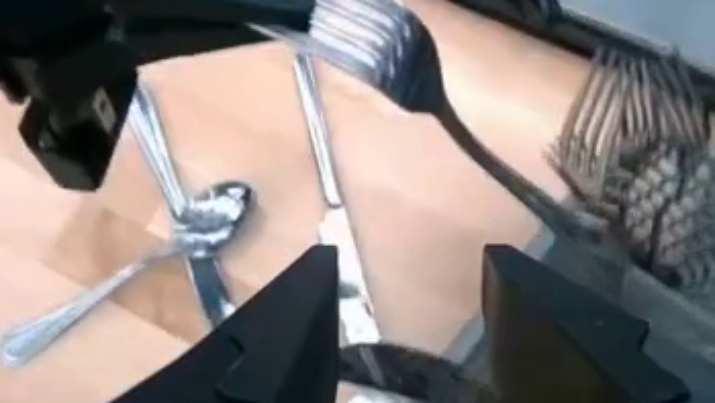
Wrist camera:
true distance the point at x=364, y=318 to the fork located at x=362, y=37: 0.260 m.
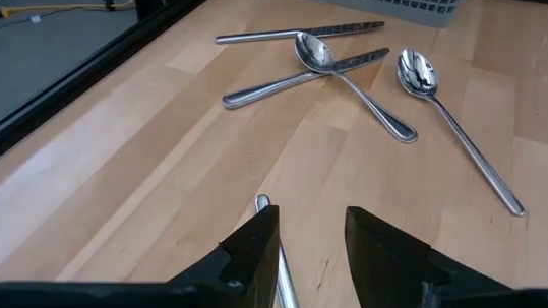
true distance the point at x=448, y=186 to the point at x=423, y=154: 0.038 m.
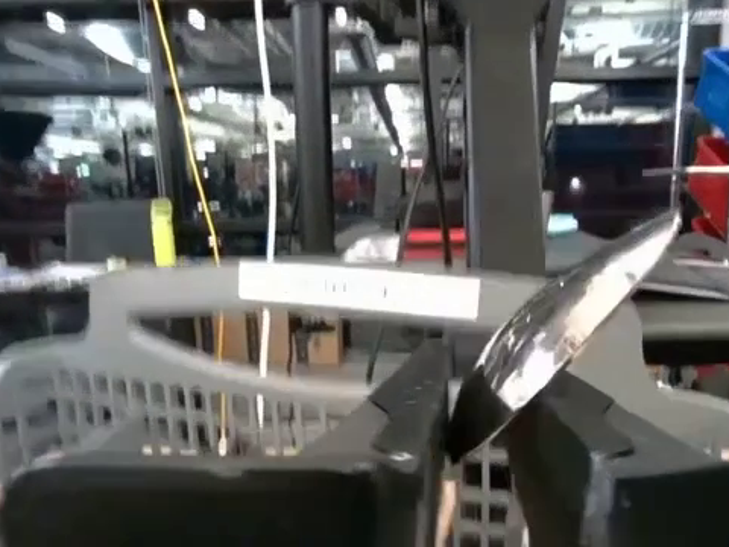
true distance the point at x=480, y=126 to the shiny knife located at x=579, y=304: 0.213 m.
